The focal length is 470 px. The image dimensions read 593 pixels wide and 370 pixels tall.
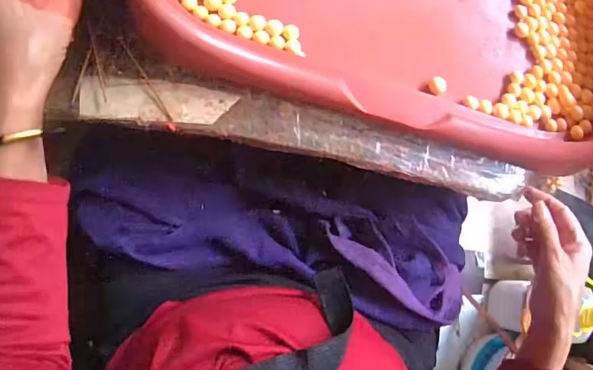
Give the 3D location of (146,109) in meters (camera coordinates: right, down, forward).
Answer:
(-0.119, -0.064, 0.367)

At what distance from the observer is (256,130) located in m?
0.373

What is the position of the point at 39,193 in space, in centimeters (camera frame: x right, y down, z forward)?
(-16.9, 0.1, 28.1)

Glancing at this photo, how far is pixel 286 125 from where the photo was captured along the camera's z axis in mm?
374

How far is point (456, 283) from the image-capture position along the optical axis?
1.489 feet

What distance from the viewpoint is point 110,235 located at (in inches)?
16.95

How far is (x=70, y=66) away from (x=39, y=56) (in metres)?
0.108

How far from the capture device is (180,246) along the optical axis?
1.420ft

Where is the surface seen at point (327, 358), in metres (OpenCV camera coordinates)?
(0.025, 0.118, 0.311)

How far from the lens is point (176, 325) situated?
34.2cm

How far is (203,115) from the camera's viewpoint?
0.370 m

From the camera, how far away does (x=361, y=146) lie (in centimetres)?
38.0

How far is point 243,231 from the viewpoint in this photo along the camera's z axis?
445 millimetres
